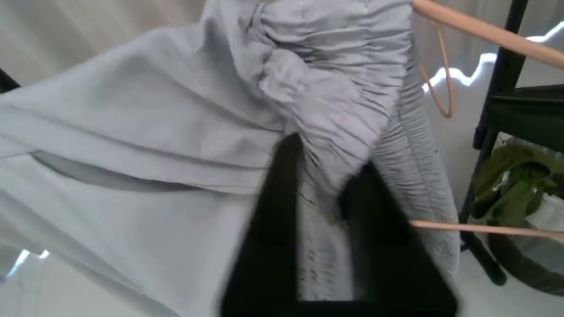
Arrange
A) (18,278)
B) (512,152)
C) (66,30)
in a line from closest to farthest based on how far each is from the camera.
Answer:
(512,152) → (66,30) → (18,278)

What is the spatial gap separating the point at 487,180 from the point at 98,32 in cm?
111.3

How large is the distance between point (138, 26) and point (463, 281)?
1.26 metres

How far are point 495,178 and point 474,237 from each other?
1.441 ft

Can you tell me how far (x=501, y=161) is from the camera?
0.71m

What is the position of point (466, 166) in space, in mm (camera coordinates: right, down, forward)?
(702, 29, 1243)

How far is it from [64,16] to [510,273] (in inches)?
59.22

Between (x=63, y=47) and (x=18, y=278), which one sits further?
(x=18, y=278)

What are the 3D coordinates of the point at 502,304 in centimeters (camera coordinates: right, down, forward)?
(65.3, 43.3, 97.2)

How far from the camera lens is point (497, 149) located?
0.74 metres

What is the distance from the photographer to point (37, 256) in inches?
61.27

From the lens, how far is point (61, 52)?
38.12 inches

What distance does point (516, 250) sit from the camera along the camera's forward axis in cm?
89.8

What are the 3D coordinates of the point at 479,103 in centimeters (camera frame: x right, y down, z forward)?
(83.8, -23.3, 137.4)

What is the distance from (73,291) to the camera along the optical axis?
1.40m

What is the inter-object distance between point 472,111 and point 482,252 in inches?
24.40

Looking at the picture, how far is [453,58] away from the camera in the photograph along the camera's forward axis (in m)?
1.42

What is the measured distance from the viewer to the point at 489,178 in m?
0.74

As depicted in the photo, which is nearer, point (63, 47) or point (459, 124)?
point (63, 47)

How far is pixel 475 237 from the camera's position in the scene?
42.21 inches

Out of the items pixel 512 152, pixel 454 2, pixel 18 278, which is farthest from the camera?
pixel 18 278

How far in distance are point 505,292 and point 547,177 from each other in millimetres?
527

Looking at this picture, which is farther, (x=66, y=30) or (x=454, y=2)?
(x=454, y=2)
